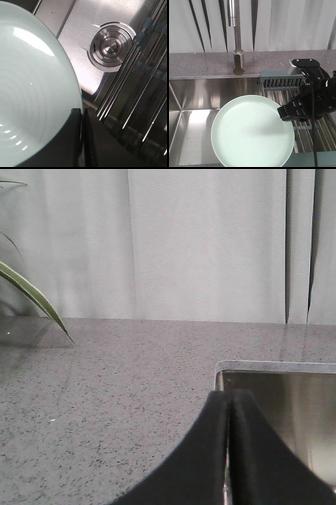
- How far off are the gripper fingertips from the green plant leaf at (31, 292)?
1. 16.5 inches
2. 8.3 inches
3. 4.2 inches
4. 32.9 inches
- 1. 16.5 inches
